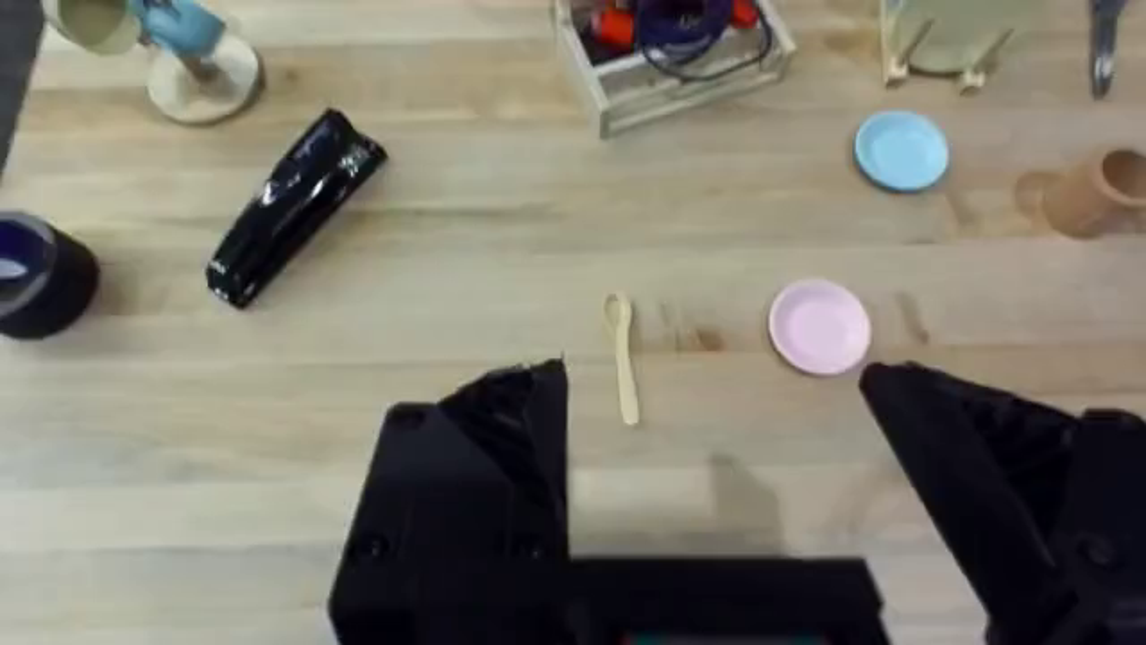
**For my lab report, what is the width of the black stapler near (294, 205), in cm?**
5.7 centimetres

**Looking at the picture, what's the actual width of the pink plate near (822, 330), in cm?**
8.2 centimetres

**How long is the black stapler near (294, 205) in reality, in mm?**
172 millimetres

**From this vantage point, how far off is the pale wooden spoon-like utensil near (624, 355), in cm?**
52.3 centimetres

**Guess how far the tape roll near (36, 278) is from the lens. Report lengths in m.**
0.499 metres

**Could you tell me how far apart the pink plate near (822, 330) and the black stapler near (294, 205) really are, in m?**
0.437 metres

